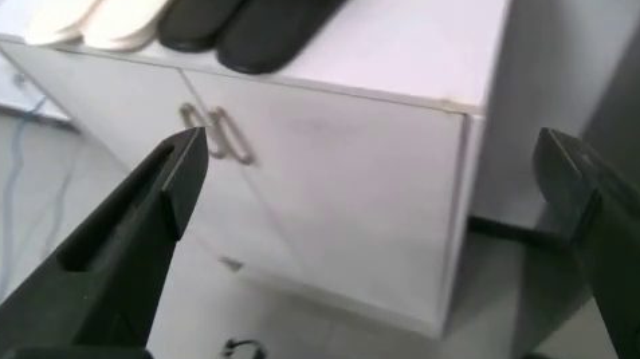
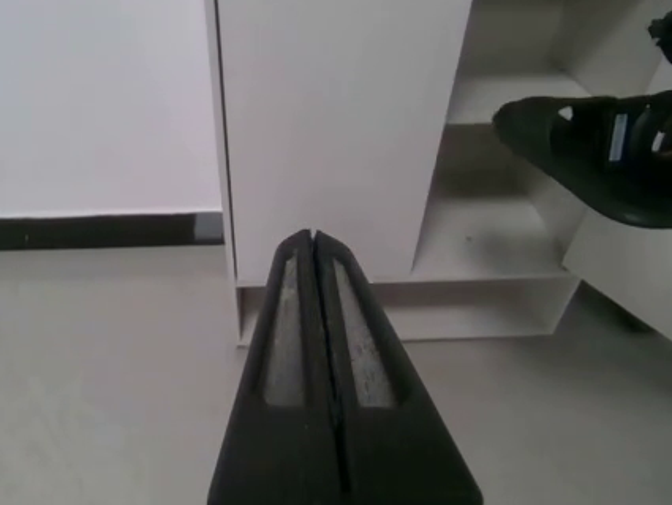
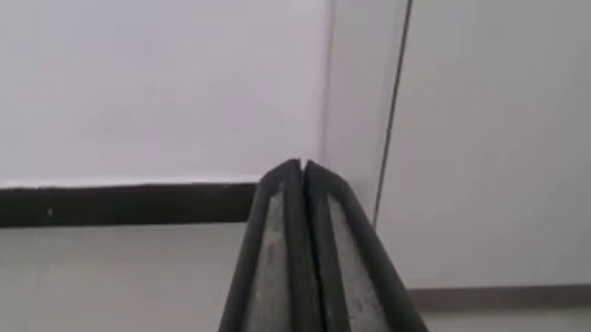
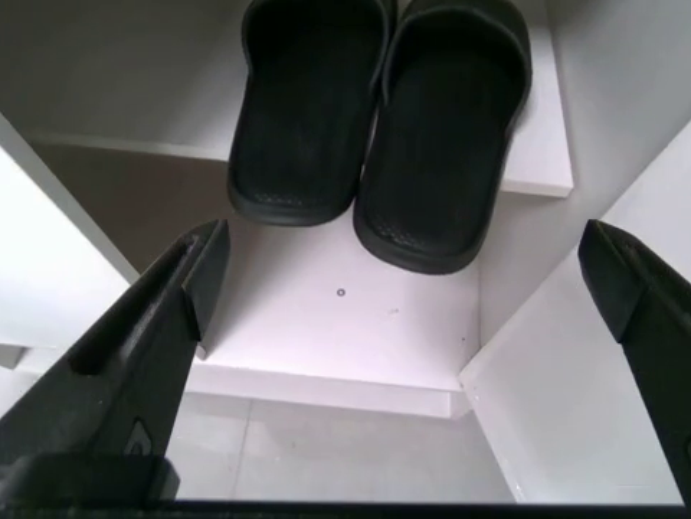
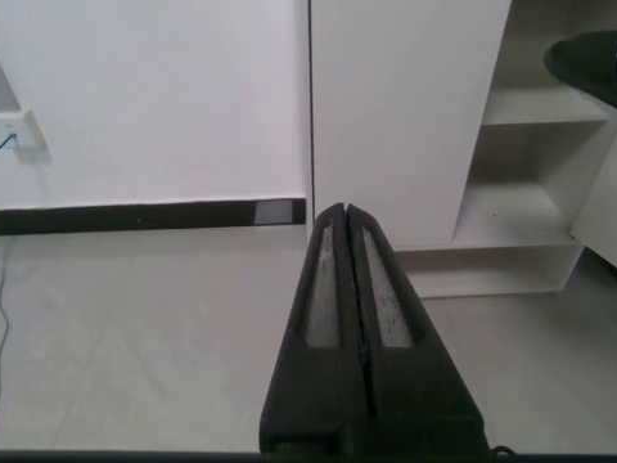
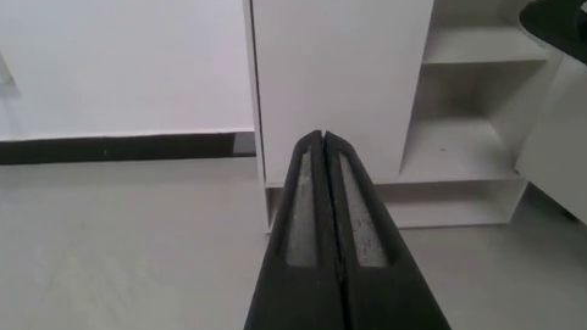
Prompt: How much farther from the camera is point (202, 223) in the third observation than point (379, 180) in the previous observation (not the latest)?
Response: 213 mm

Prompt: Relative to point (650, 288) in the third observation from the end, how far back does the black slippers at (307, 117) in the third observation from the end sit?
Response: ~158 mm

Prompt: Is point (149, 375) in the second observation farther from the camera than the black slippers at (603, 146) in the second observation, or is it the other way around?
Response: point (149, 375) in the second observation

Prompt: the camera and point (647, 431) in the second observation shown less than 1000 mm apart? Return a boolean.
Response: true

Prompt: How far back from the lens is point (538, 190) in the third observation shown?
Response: ~499 mm

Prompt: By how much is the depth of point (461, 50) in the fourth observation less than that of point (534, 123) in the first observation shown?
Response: 381 mm

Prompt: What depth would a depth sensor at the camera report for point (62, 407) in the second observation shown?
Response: ~561 mm

